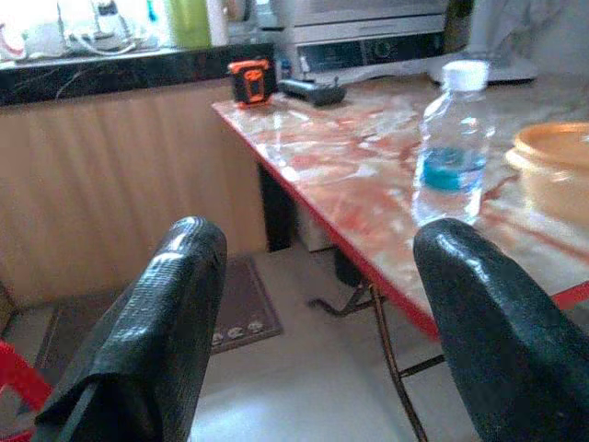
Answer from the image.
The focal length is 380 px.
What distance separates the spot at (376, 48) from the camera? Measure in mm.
approximately 1182 millimetres

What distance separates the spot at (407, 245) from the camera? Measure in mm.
approximately 320 millimetres

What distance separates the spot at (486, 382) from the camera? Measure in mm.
approximately 69 millimetres

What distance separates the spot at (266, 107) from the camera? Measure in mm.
approximately 828 millimetres

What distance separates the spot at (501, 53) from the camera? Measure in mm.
approximately 941 millimetres

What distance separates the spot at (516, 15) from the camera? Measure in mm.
approximately 936 millimetres

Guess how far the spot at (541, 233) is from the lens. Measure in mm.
approximately 324 millimetres

